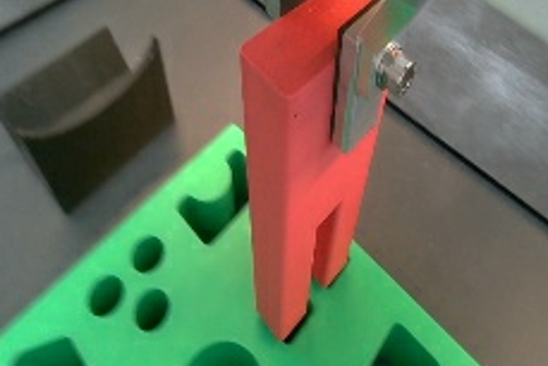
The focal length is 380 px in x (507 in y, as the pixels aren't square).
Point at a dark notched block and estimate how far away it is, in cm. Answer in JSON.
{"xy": [87, 99], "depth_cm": 38.4}
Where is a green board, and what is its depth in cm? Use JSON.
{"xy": [144, 331], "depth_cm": 24.9}
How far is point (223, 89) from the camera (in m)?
0.410
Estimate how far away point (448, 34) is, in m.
0.383
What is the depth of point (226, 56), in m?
0.438
